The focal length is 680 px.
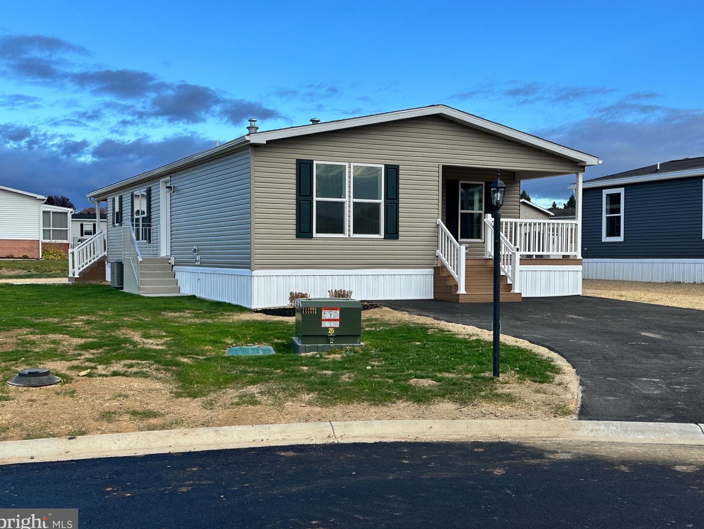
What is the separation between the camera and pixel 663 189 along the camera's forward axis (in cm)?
2604

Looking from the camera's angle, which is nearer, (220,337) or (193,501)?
(193,501)

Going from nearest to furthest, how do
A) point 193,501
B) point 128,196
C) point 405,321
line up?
point 193,501
point 405,321
point 128,196

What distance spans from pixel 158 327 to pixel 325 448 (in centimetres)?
698

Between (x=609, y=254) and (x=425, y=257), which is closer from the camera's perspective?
(x=425, y=257)

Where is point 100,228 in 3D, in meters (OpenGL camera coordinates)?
(-12.12, 1.71, -32.78)

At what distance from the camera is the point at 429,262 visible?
713 inches

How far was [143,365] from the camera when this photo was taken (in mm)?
8724

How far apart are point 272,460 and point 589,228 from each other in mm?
26751

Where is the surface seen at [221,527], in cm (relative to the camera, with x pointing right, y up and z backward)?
(-79, -158, -409)

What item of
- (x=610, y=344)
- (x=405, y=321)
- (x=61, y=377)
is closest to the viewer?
(x=61, y=377)

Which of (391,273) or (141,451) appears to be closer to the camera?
(141,451)

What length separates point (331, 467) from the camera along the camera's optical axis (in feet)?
17.3

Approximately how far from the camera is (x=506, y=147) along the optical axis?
61.9ft

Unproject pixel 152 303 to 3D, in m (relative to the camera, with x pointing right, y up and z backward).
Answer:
(-4.85, -0.96, -16.56)

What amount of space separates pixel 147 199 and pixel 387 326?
14.2 meters

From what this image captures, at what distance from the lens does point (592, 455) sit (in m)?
5.69

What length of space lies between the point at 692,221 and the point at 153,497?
25062 millimetres

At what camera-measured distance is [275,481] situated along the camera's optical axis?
16.1 feet

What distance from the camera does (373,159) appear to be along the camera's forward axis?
1736 cm

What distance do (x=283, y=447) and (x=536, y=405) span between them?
2796mm

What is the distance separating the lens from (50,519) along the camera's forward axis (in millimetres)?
4216

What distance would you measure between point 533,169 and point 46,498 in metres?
16.8
